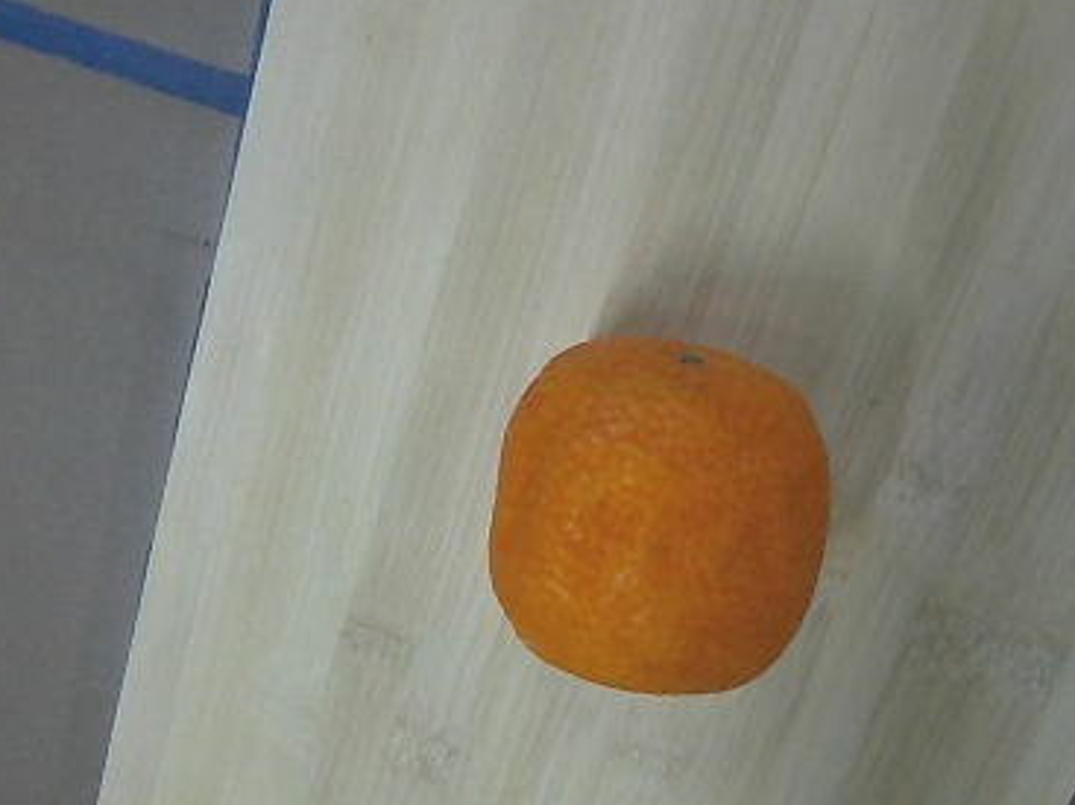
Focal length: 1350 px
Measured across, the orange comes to 6.5 centimetres.
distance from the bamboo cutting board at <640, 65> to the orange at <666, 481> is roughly 9.3 centimetres
